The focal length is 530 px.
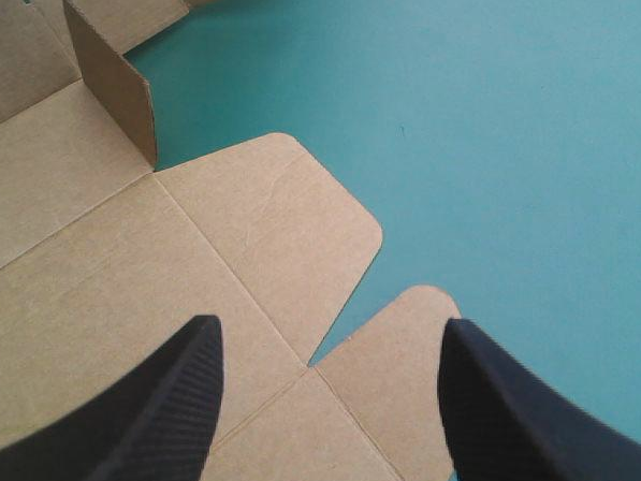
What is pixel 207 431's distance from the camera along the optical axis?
0.113 meters

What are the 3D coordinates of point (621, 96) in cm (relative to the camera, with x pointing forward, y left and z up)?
(39.9, -22.8, 11.0)

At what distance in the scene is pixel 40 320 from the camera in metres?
0.341

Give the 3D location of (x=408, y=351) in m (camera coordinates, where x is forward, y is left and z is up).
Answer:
(0.329, -0.054, -0.068)

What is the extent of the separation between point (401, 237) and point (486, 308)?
7.1 centimetres

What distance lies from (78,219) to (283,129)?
0.520 feet

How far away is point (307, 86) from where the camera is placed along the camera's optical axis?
415mm

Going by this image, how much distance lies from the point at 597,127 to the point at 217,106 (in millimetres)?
287

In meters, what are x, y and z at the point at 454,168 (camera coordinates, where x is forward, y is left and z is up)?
(0.381, -0.097, 0.052)

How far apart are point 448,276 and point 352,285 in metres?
0.063

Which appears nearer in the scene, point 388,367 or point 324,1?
point 388,367

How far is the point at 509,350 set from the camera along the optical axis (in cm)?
32.7

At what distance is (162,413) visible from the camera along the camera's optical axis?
0.085 metres

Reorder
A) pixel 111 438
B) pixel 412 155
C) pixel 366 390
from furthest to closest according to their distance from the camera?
pixel 412 155 → pixel 366 390 → pixel 111 438

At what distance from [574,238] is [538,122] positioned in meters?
0.095

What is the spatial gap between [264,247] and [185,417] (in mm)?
264

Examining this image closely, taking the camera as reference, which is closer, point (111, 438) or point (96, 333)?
point (111, 438)

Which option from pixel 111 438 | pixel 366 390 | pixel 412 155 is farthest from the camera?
pixel 412 155

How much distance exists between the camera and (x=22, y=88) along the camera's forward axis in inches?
15.38

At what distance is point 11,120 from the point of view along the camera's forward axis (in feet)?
1.313

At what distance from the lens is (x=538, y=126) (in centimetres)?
39.2

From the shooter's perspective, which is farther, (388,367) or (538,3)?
(538,3)

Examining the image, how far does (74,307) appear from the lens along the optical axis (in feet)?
1.134
